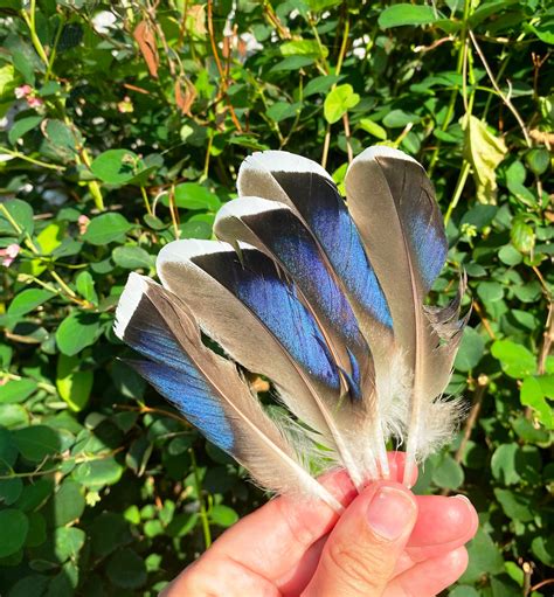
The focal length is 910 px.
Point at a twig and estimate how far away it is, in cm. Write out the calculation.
Location: (500, 91)
Opposite edges: (469, 30), (531, 146)
Apparent size = sqrt((531 - 469)**2 + (146 - 30)**2) = 132 px
True size ~ 5.1 cm
Distance = focal length * true size / apparent size = 910 * 5.1 / 132 = 35.2 cm
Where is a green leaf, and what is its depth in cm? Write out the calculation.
Location: (483, 158)
Opposite edges: (476, 117), (490, 202)
Apparent size = sqrt((490 - 476)**2 + (202 - 117)**2) = 86 px
True size ~ 3.3 cm
Distance = focal length * true size / apparent size = 910 * 3.3 / 86 = 34.9 cm
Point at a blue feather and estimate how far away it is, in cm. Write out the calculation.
Location: (337, 237)
Opposite edges: (296, 172), (390, 326)
Apparent size = sqrt((390 - 296)**2 + (326 - 172)**2) = 180 px
True size ~ 5.9 cm
Distance = focal length * true size / apparent size = 910 * 5.9 / 180 = 29.8 cm
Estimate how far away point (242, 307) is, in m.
0.296
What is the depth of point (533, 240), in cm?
34.5
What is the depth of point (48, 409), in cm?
39.5
